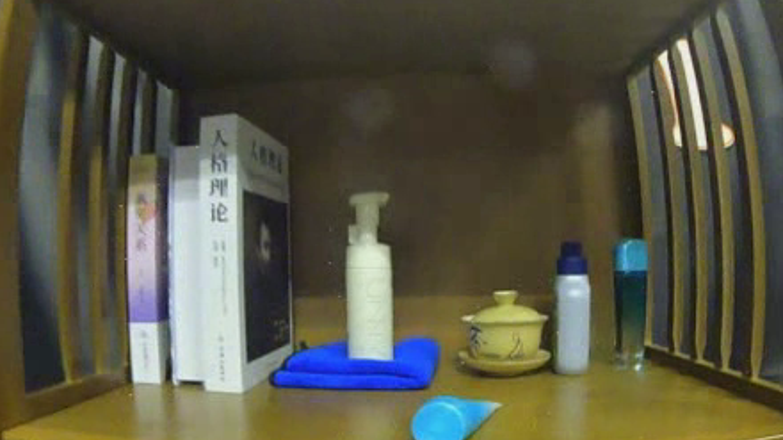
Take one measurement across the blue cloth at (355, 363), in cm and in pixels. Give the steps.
True span ≈ 13.4 cm
Edge pixels: (283, 363), (436, 363)
Span in pixels = 436 - 283 = 153 px
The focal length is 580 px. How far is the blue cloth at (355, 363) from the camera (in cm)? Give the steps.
Distance = focal length · true span / span in pixels = 580 · 13.4 / 153 = 50.8 cm
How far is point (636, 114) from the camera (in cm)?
55.6
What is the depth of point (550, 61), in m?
0.545
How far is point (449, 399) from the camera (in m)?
0.322
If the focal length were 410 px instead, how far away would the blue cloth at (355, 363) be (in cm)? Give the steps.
Distance = focal length · true span / span in pixels = 410 · 13.4 / 153 = 35.9 cm
